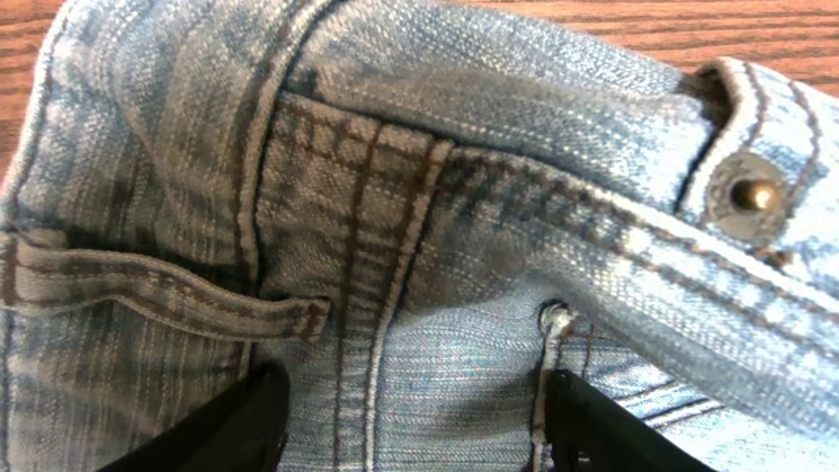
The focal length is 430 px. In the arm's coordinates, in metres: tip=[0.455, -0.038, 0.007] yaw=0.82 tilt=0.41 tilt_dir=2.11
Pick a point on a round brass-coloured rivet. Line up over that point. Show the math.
Round brass-coloured rivet: at (755, 194)
Going straight down, the gripper lands at: (415, 381)
Gap right in the picture ~ 0.053 m
Gap up in the picture ~ 0.043 m
Picture right, in the arm's axes = (cos(yaw), sin(yaw)) = (cos(0.82), sin(0.82)) = (0.682, 0.731)
Picture up, in the arm's axes = (-sin(yaw), cos(yaw)) = (-0.731, 0.682)
Move = gap right * picture right + gap up * picture up = 0.053 * (0.682, 0.731) + 0.043 * (-0.731, 0.682) = (0.005, 0.068) m
New position = tip + move = (0.455, -0.038) + (0.005, 0.068) = (0.460, 0.030) m
Length of the move = sqrt(0.005**2 + 0.068**2) = 0.068 m
Lined up to begin with (within 0.02 m)? 0.068 >= 0.02, so no
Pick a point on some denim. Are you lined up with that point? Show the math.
Denim: at (369, 192)
Going straight down, the gripper lands at: (415, 381)
Gap right in the picture ~ -0.011 m
Gap up in the picture ~ 0.043 m
Picture right, in the arm's axes = (cos(yaw), sin(yaw)) = (cos(0.82), sin(0.82)) = (0.682, 0.731)
Picture up, in the arm's axes = (-sin(yaw), cos(yaw)) = (-0.731, 0.682)
Move = gap right * picture right + gap up * picture up = -0.011 * (0.682, 0.731) + 0.043 * (-0.731, 0.682) = (-0.039, 0.021) m
New position = tip + move = (0.455, -0.038) + (-0.039, 0.021) = (0.416, -0.017) m
Length of the move = sqrt((-0.039)**2 + 0.021**2) = 0.044 m
Lined up (within 0.02 m)? 0.044 >= 0.02, so no
